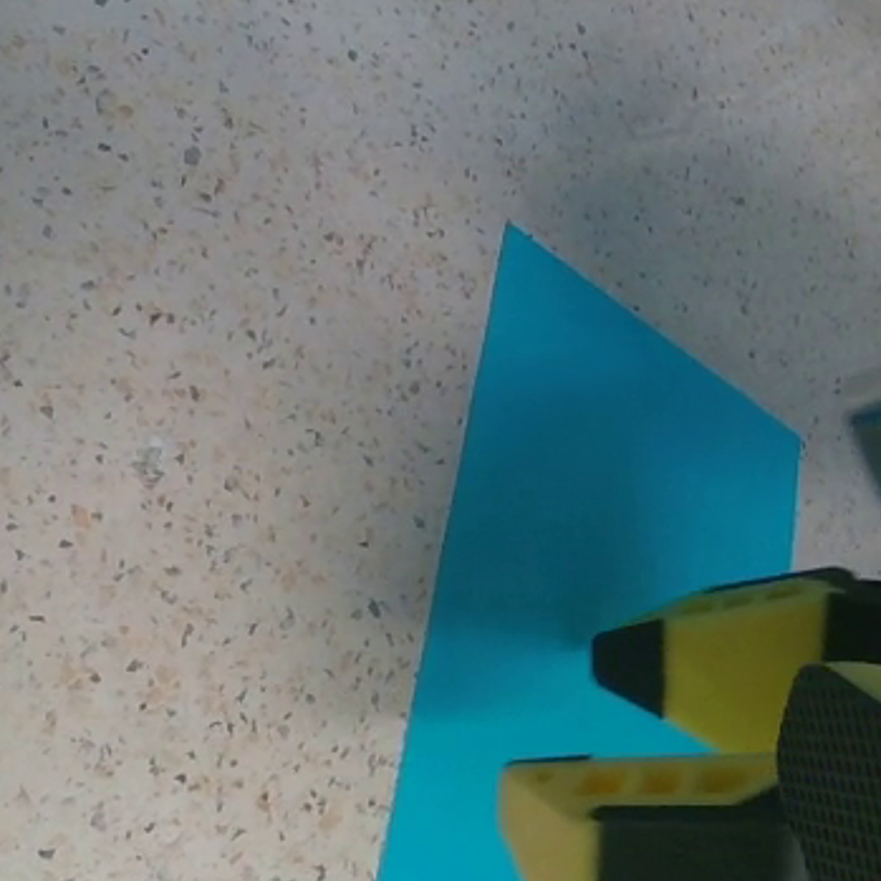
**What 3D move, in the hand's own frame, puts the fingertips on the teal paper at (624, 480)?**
Right 4.0 inches, down 4.3 inches, forward 7.8 inches

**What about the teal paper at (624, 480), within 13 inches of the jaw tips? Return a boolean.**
True

